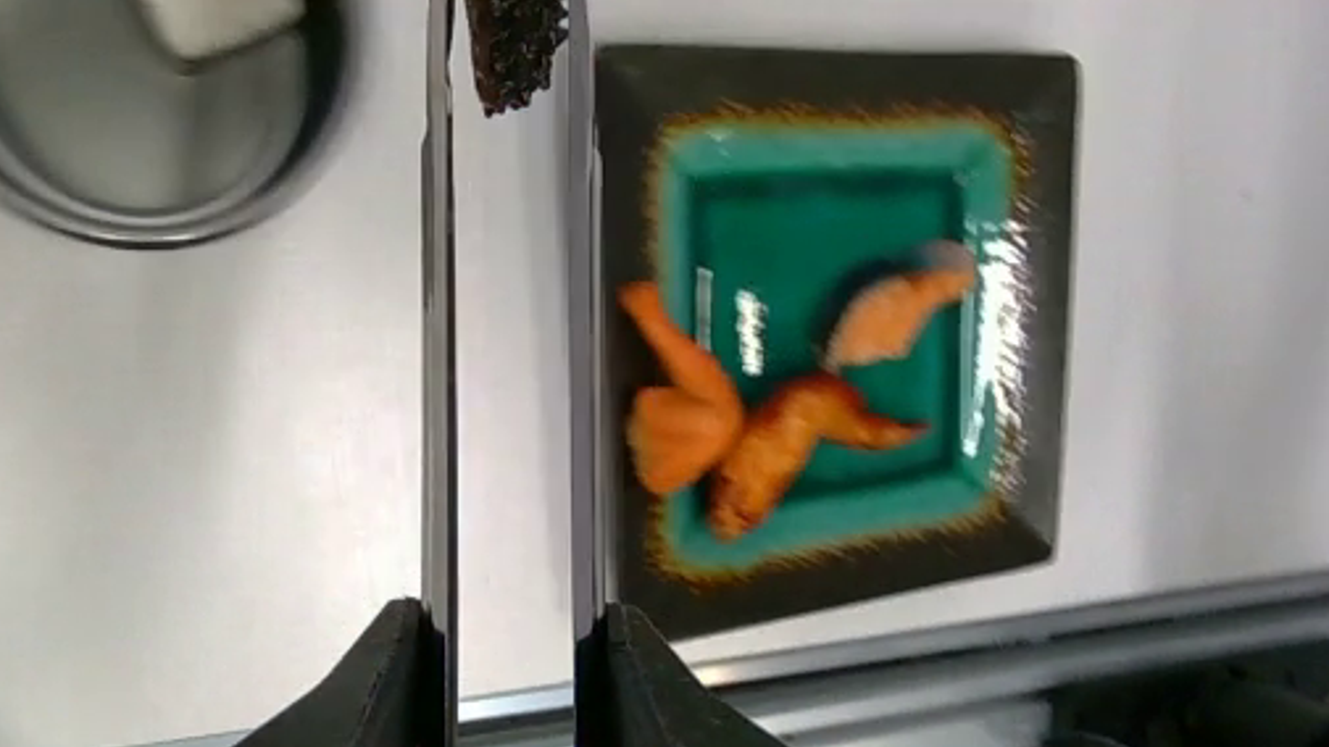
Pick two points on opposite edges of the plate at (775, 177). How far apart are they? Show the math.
Actual size ≈ 20.2 cm
Edges: (838, 53), (838, 603)
Apparent size = 603 - 53 = 550 px
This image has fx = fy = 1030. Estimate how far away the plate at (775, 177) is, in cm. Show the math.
Depth = focal length * actual size / apparent size = 1030 * 20.2 / 550 = 37.8 cm
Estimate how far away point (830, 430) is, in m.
0.383
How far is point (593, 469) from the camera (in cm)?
36.9
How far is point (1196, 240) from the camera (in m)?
0.459
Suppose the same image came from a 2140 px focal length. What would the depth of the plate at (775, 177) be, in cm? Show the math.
Depth = focal length * actual size / apparent size = 2140 * 20.2 / 550 = 78.6 cm
